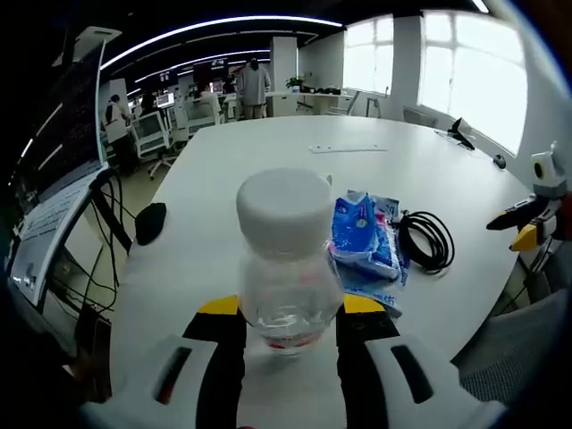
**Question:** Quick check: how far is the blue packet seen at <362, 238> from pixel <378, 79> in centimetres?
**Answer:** 412.2 centimetres.

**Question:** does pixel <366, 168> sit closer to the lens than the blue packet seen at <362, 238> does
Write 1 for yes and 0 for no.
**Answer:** 0

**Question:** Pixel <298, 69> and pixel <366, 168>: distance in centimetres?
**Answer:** 594.0 centimetres.

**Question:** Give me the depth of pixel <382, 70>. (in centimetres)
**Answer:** 258.5 centimetres.

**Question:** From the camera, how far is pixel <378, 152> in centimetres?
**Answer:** 56.6 centimetres.

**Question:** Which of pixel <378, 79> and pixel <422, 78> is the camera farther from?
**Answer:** Pixel <378, 79>.

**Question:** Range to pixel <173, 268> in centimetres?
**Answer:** 23.3 centimetres.

